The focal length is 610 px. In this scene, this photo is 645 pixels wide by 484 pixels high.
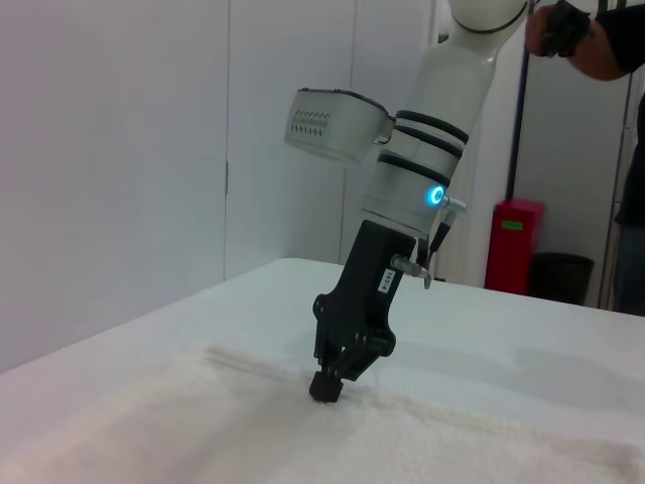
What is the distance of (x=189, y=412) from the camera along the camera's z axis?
46.6cm

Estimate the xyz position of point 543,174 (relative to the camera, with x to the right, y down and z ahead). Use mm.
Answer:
(1171, -358, 3179)

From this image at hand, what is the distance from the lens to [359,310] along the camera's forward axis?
461mm

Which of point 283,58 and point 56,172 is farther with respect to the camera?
point 283,58

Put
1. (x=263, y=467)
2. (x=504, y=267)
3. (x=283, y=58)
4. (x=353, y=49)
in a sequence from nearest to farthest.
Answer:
(x=263, y=467)
(x=283, y=58)
(x=353, y=49)
(x=504, y=267)

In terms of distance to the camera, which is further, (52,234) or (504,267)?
(504,267)

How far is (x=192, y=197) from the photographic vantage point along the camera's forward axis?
0.725 metres

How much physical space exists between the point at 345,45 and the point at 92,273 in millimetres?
634

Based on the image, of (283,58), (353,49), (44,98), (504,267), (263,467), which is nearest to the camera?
(263,467)

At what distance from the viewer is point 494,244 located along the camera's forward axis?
3029 mm

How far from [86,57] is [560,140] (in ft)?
9.706

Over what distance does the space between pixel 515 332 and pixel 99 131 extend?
48.1 centimetres

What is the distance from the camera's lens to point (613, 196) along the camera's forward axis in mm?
3057

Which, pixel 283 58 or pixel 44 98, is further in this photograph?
pixel 283 58

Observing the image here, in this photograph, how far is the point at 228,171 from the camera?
0.783 m

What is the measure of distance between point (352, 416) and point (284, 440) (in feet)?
0.202

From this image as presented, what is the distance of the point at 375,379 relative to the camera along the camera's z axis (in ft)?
1.786

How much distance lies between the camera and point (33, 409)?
463 mm

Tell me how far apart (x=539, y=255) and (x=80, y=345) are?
9.560 ft

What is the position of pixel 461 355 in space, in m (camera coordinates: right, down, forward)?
(0.144, 0.110, 0.609)

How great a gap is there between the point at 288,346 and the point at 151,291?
17.9 cm

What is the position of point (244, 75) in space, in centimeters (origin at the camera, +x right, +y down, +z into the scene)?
(-9.0, -21.5, 78.0)

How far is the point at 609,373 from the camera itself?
0.584 m
